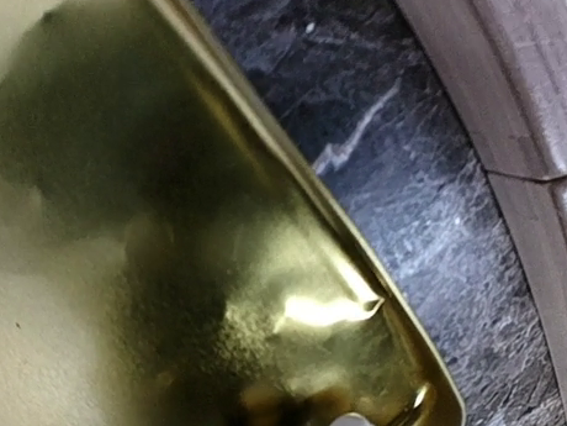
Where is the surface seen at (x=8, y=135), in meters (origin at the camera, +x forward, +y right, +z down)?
(0.070, -0.054, -0.016)

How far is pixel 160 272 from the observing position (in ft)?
0.265

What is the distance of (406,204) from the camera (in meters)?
0.091

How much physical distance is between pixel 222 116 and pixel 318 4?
0.102ft

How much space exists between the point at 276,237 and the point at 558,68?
0.064 m

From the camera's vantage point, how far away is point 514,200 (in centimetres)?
8.6

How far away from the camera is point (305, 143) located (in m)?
0.084

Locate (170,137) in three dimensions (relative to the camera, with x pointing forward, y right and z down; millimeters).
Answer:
(76, -21, -14)

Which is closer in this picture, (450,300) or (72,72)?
(72,72)

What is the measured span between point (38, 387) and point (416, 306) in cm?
9.2

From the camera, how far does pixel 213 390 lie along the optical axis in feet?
0.290

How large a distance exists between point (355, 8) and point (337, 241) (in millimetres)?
49

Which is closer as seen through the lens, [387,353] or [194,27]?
[194,27]

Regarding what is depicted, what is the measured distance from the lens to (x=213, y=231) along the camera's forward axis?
81 mm

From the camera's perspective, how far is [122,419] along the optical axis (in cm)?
8.6

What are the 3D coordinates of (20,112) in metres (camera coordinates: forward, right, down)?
(0.070, -0.051, -0.020)

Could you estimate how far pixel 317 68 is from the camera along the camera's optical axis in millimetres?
82

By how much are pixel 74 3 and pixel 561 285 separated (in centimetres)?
12.2

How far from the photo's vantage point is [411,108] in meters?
0.087

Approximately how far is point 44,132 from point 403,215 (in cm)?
7.7
